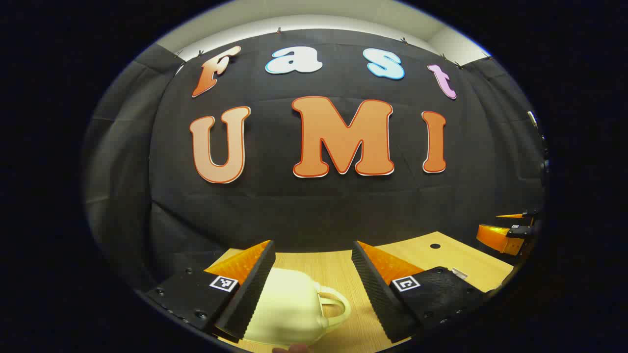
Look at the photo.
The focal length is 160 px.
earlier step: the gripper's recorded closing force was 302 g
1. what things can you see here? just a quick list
gripper fingers, a pale yellow container with a handle, a table, a dark backdrop, big letters
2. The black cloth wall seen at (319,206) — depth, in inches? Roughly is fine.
24
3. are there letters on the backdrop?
yes, there are big letters on it.
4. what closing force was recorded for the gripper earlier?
302 g
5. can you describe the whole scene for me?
it's a fisheye view from a gripper over a light wooden table, with a pale yellow handled container between the two fingers. behind it hangs a dark backdrop with large decorative letters on it. another orange and black device shows at the right edge.
